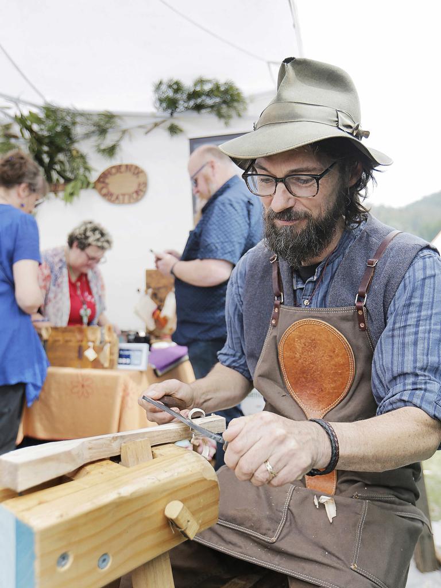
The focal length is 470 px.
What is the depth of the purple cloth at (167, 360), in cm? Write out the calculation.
Endpoints: (148, 357), (187, 357)
Physical span ≈ 27.7 cm
Apparent span = 187 − 148 = 39 px
Depth = focal length × physical span / apparent span = 470 × 27.7 / 39 = 333.8 cm
